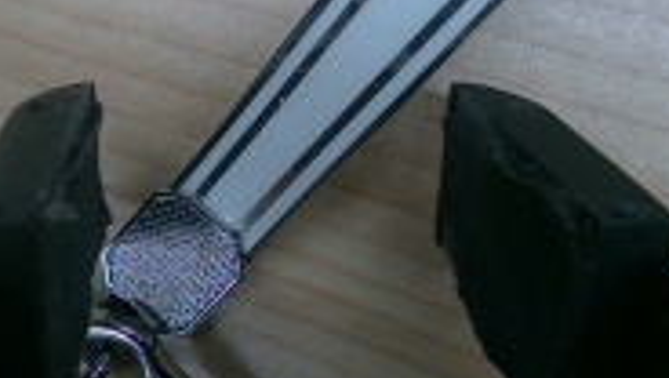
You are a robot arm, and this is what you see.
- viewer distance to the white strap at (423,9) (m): 0.093
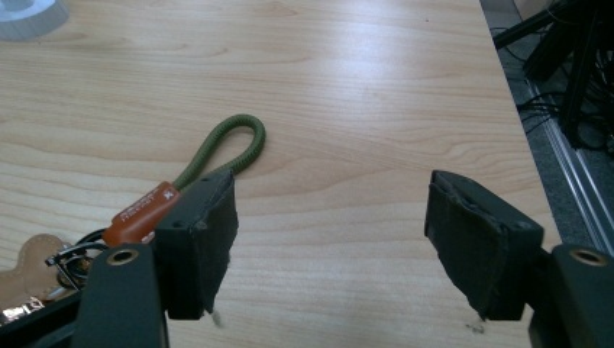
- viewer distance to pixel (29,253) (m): 0.147
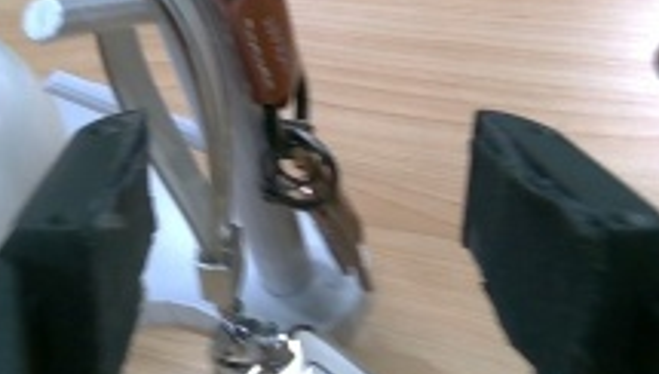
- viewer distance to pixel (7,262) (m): 0.066
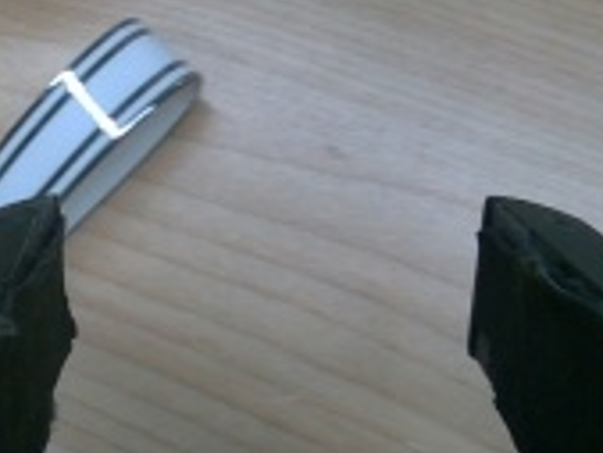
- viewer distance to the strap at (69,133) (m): 0.134
